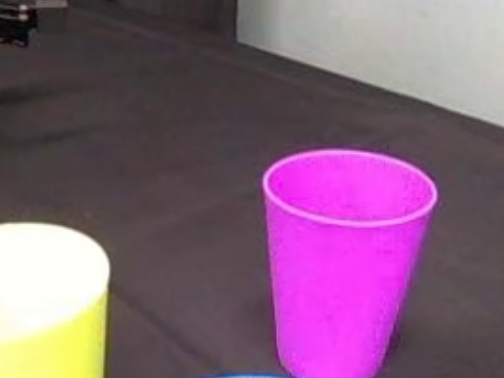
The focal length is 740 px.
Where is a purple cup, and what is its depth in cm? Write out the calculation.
Location: (348, 305)
Endpoints: (268, 244), (406, 288)
Apparent span = √((406 − 268)² + (288 − 244)²) = 145 px
Physical span ≈ 5.3 cm
Distance = focal length × physical span / apparent span = 740 × 5.3 / 145 = 27.0 cm
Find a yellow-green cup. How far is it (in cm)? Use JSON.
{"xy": [0, 305], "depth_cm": 25.4}
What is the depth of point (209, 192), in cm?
45.0
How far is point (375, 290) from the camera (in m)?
0.264
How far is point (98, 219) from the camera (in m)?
0.426
